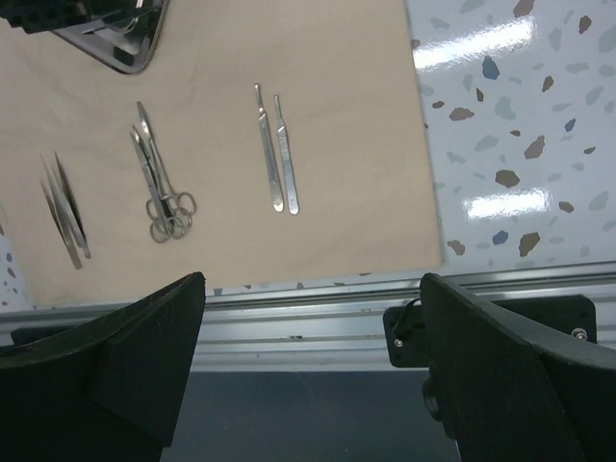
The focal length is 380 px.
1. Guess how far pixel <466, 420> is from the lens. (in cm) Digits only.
10.6
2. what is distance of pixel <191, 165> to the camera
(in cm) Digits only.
43.8
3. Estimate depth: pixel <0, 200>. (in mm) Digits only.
546
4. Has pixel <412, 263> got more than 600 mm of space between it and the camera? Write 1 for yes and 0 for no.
0
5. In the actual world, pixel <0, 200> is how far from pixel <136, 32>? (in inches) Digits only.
13.5
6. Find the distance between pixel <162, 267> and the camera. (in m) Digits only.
0.492
